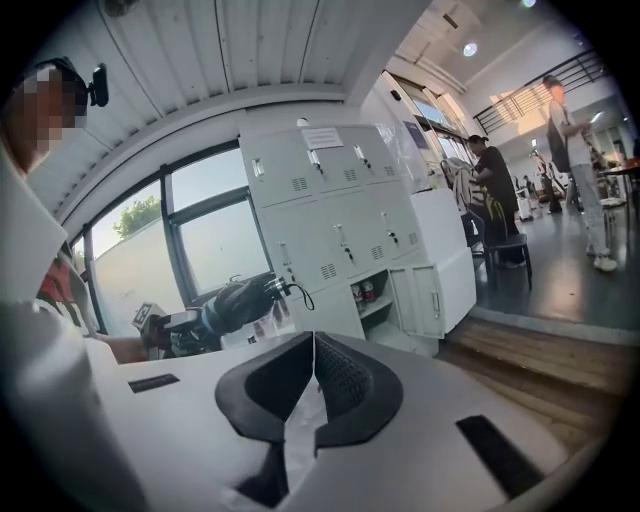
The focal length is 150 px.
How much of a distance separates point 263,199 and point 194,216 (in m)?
1.039

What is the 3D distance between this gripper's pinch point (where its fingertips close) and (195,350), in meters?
0.301

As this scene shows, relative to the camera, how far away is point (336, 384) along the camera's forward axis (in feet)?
0.247

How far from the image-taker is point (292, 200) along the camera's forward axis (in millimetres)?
691

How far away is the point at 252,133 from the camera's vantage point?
42.02 inches

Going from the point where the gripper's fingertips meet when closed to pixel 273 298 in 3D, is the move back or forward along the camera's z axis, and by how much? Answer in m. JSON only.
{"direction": "forward", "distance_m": 0.181}

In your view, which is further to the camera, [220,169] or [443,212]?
[220,169]

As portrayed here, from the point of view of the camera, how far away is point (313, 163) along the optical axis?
2.370 feet

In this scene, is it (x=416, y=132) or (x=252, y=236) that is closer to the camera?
(x=252, y=236)

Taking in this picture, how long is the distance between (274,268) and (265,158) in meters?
0.559

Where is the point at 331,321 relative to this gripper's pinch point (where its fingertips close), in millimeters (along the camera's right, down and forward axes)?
(65, 266, 599)

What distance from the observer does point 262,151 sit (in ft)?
2.185

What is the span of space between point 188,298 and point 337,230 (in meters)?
1.423

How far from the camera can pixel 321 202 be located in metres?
0.722

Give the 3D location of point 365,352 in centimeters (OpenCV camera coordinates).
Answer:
(2.6, 5.4, 7.5)

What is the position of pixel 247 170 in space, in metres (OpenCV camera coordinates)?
(-0.356, -0.426, 0.648)

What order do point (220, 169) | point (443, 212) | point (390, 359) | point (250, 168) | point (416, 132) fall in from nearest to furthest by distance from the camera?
point (390, 359)
point (250, 168)
point (443, 212)
point (220, 169)
point (416, 132)

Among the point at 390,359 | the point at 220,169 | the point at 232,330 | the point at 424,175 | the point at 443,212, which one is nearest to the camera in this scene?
the point at 390,359

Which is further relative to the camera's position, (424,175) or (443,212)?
(424,175)

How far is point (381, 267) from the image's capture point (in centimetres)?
78.0

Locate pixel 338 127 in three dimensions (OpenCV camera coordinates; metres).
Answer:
(0.118, -0.803, 0.770)

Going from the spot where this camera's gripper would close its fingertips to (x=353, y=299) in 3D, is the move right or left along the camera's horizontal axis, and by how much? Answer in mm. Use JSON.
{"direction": "right", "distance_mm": 178}

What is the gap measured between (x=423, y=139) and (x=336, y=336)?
2606 mm

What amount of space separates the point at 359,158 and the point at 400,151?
1.831 feet

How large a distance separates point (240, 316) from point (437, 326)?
88.7 centimetres

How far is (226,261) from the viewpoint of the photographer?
1241 mm

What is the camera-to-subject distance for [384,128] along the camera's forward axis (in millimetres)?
957
